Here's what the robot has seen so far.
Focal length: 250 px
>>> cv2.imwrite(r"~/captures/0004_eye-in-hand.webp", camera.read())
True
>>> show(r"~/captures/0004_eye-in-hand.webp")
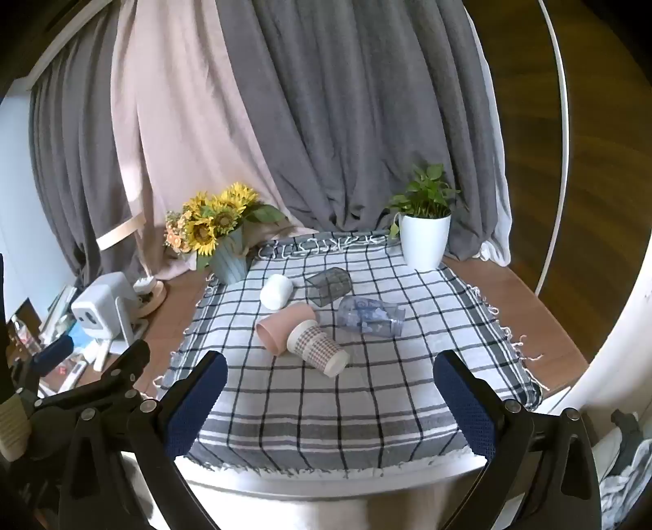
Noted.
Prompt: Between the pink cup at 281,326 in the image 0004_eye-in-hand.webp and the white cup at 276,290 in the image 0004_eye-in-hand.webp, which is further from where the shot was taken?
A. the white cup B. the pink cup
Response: A

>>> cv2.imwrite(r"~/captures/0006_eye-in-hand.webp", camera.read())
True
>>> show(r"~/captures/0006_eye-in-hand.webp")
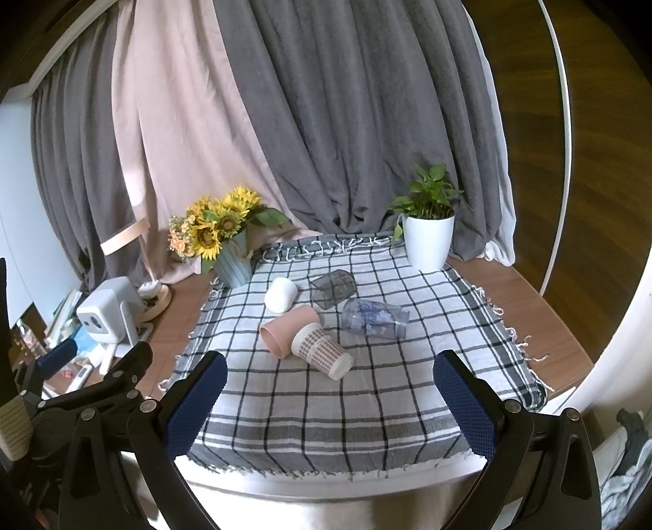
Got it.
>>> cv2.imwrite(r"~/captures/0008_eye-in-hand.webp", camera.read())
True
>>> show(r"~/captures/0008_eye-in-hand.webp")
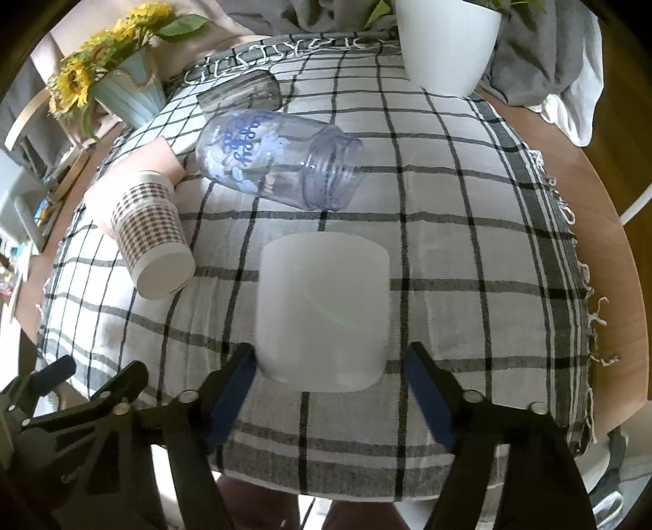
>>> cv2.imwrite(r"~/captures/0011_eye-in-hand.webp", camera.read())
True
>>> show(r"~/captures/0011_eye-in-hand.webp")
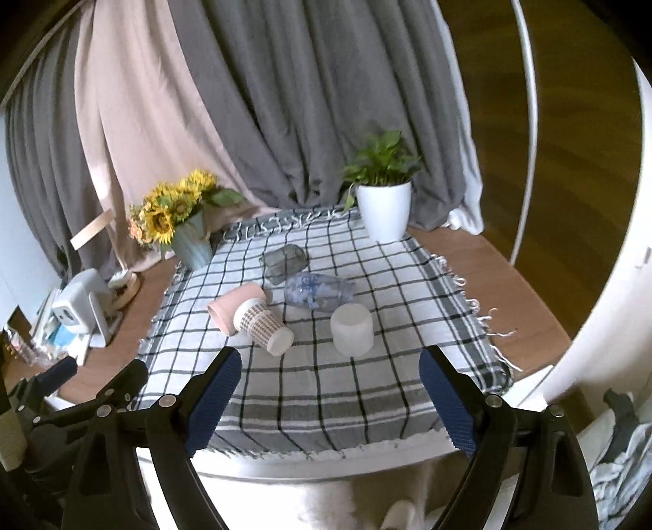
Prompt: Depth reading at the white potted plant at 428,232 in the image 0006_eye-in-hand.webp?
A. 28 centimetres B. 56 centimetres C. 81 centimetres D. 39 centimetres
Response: B

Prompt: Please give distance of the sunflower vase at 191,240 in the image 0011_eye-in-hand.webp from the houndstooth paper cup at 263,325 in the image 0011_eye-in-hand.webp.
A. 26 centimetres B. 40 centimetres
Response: B

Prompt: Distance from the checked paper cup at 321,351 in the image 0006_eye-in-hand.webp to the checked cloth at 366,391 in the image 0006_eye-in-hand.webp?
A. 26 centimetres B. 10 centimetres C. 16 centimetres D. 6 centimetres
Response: B

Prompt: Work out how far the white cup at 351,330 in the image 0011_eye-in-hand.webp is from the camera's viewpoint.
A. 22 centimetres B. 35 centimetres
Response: B

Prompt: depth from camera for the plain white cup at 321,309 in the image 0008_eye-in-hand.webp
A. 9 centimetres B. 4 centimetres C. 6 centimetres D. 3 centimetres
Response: A

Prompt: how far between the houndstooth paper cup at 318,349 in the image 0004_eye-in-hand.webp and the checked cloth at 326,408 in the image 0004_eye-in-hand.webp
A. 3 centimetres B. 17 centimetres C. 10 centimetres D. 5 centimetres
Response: C

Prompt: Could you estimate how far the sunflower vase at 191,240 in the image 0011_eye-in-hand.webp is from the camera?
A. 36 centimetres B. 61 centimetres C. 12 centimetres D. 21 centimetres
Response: B

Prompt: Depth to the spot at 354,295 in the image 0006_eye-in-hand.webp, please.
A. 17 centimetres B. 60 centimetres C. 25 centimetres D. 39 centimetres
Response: B

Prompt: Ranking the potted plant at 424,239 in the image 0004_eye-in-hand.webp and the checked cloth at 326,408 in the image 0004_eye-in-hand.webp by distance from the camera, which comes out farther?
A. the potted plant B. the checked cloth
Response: A

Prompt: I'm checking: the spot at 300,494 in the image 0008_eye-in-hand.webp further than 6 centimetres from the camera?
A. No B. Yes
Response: B

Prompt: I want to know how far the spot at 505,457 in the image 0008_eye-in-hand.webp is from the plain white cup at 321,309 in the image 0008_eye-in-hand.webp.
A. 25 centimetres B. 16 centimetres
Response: B

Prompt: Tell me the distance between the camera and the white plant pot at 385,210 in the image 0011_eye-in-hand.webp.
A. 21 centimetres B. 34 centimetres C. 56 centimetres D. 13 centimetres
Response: C

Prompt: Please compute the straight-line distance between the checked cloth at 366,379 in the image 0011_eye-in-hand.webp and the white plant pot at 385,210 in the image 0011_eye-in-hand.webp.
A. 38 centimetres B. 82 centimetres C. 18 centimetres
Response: A

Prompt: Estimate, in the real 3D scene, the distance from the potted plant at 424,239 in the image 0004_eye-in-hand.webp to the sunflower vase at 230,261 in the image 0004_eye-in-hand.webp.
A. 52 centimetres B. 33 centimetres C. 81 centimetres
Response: A

